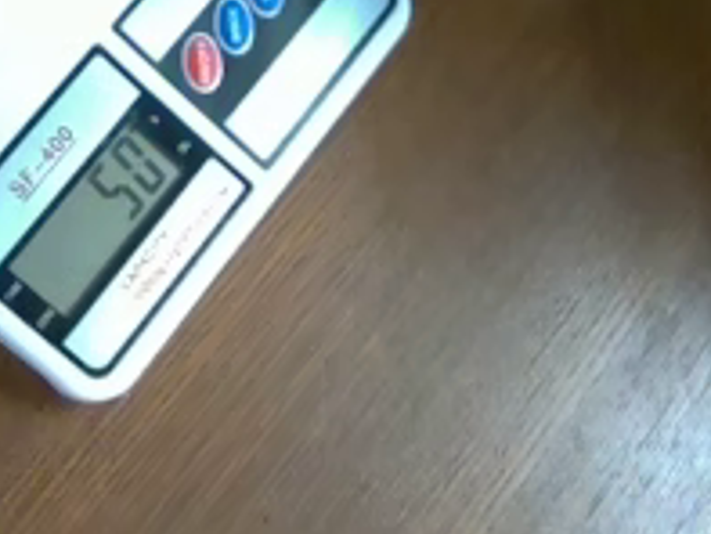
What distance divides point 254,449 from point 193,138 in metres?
0.085

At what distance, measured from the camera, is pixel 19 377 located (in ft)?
0.969

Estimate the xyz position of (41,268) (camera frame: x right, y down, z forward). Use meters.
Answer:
(-0.078, 0.000, 0.285)

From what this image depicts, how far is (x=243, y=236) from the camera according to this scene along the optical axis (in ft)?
1.074

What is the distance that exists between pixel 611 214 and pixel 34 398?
0.183 metres

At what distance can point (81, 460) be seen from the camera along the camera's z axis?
0.297 meters

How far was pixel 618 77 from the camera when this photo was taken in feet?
1.268

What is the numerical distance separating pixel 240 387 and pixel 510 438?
0.265 feet

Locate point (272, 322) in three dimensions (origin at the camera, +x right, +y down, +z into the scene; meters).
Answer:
(-0.024, 0.016, 0.326)

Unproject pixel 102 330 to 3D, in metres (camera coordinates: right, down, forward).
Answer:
(-0.064, 0.016, 0.290)

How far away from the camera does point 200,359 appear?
315 millimetres

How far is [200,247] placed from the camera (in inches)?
12.03

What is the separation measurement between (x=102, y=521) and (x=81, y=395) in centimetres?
3.6

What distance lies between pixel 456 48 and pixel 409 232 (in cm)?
6.0

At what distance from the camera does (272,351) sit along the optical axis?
32.4 cm

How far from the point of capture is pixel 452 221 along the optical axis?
1.161 ft

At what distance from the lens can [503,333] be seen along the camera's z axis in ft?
1.155
